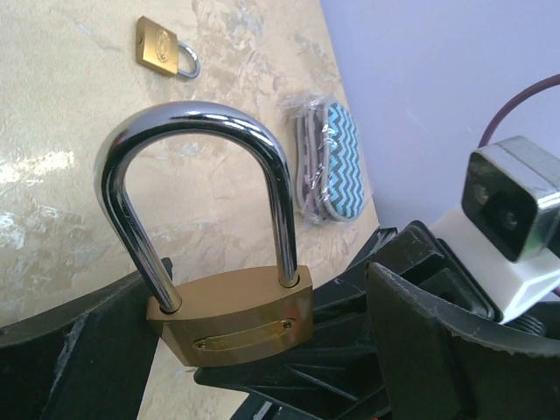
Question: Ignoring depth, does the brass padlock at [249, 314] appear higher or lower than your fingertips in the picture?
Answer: The brass padlock at [249, 314] is lower in the picture.

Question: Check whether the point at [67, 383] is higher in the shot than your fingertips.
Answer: No.

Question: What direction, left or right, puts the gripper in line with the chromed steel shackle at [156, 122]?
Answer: Left for the chromed steel shackle at [156, 122].

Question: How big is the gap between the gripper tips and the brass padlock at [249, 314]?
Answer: approx 0.036 metres

